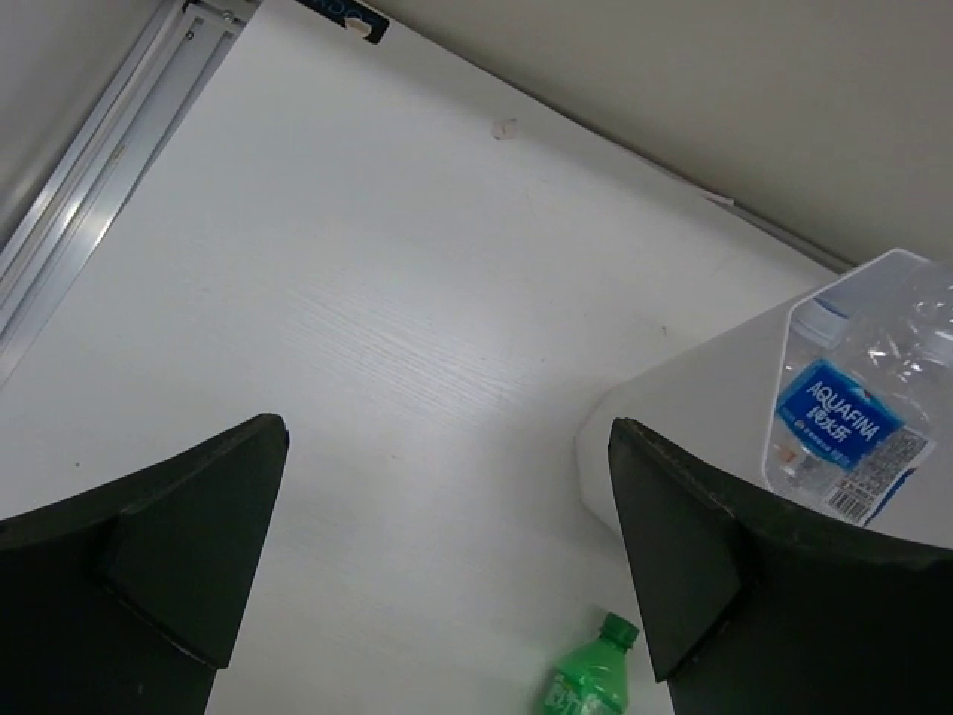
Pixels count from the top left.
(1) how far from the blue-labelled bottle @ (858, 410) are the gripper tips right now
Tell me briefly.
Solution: Something like 11.1 inches.
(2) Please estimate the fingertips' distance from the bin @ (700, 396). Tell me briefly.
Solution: My estimate: 10.1 inches.
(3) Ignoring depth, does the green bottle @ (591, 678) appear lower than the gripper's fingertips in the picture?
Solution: Yes.
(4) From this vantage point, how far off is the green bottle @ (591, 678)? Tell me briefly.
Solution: About 18.6 inches.
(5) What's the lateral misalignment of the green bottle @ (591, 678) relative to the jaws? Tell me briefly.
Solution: About 4.3 inches to the right.
